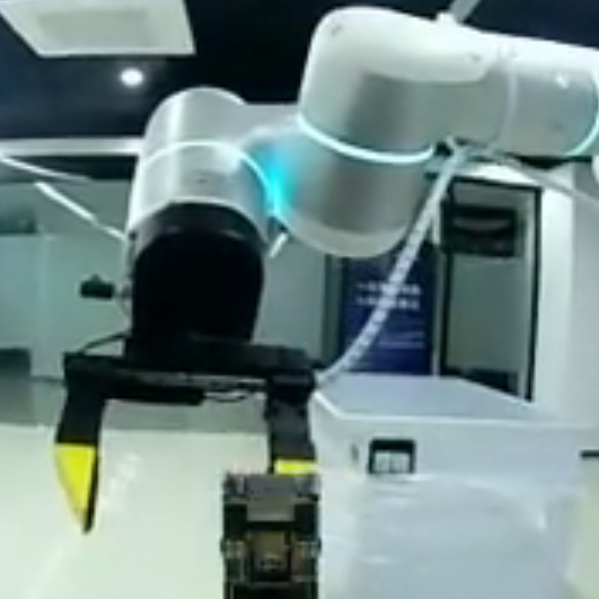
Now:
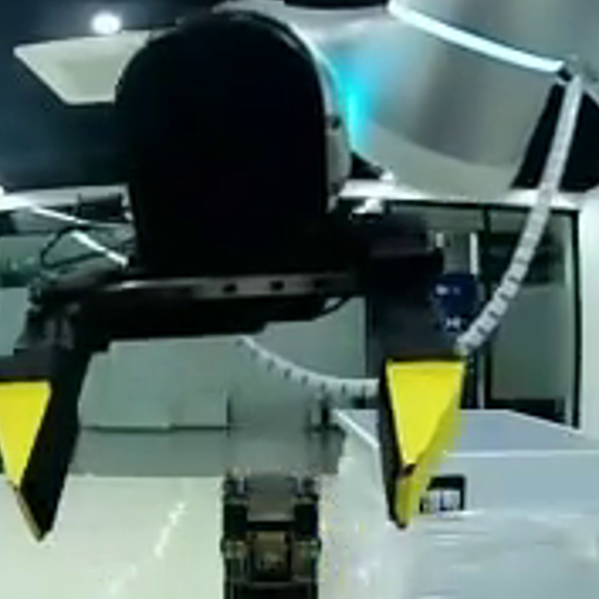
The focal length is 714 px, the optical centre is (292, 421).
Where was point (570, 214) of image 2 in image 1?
[533, 191]
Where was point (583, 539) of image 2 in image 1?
[531, 509]
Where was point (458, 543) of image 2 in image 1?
[407, 506]
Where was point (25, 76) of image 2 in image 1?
[0, 27]
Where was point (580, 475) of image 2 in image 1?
[530, 447]
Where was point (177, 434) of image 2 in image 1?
hidden
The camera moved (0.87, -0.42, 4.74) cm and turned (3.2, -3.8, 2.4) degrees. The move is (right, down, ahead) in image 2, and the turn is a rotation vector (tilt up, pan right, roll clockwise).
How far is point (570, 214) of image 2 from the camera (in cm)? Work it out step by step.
Same point in image 1: (533, 191)
Lens distortion: too large to triangulate
Depth by eye ≈ 547.9 cm
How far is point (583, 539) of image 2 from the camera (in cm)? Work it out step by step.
Same point in image 1: (531, 509)
Lens distortion: too large to triangulate
Depth by eye ≈ 239.2 cm
